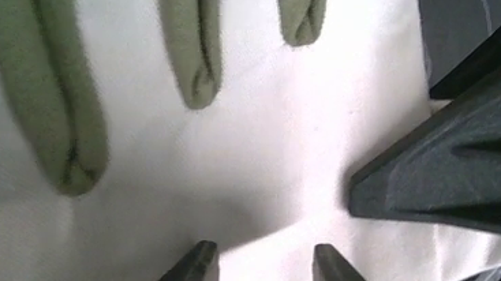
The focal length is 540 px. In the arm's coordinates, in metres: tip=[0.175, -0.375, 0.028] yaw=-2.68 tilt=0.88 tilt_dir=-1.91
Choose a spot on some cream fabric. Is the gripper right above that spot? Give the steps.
Cream fabric: at (245, 172)
Spot straight below the gripper: (243, 244)
Error right in the picture ≈ 0.000 m
Error up in the picture ≈ 0.022 m
Picture right, in the arm's axes = (cos(yaw), sin(yaw)) = (cos(-2.68), sin(-2.68)) = (-0.895, -0.445)
Picture up, in the arm's axes = (-sin(yaw), cos(yaw)) = (0.445, -0.895)
Move = error right × picture right + error up × picture up = 0.000 × (-0.895, -0.445) + 0.022 × (0.445, -0.895) = (0.010, -0.020) m
Target = tip + move = (0.175, -0.375) + (0.010, -0.020) = (0.185, -0.395) m
Length of the move = √(0.010² + (-0.020)²) = 0.022 m
Lined up (within 0.02 m)? 0.022 ≥ 0.02, so no
